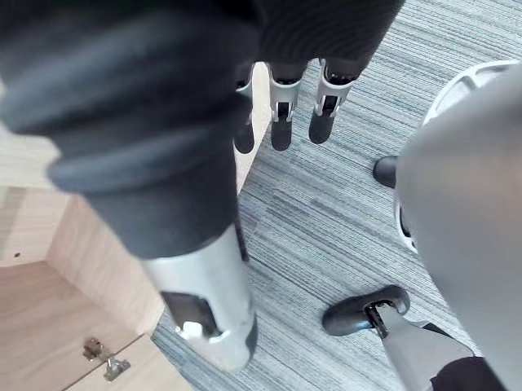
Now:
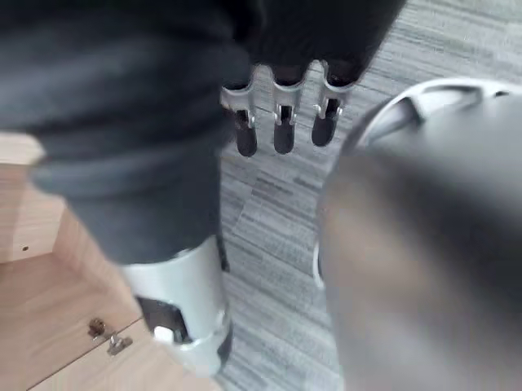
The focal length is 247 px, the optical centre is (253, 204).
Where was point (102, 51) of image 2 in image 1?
on the gripper
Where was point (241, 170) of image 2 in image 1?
[257, 187]
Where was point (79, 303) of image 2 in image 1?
[73, 318]
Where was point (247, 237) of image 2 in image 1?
[258, 257]
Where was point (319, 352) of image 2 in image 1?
[327, 381]
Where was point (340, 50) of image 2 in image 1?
on the gripper
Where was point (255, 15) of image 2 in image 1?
on the gripper
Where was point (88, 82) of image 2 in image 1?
on the gripper
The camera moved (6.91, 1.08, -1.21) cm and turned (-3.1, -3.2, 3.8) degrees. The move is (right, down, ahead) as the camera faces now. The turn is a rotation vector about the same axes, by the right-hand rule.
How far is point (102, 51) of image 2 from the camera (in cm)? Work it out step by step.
Same point in image 1: it moves with the camera, so can't triangulate
Depth ≈ 3.4 cm
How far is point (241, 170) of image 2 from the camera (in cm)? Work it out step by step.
Same point in image 1: (257, 187)
Lens distortion: small
With the camera's turn undone = (257, 187) rotated by (3.1, 3.2, -3.8) degrees = (269, 173)
Disparity in x = 269 - 241 = 28 px
Pixels from centre = 269 - 253 = 16 px
Depth = (focal length × move right - pixels from centre × move ahead) / disparity = (247 × 6.91 - 16 × (-1.21)) / 28 = (1706.77 - (-19.36)) / 28 = 1726.13 / 28 = 61.6 cm
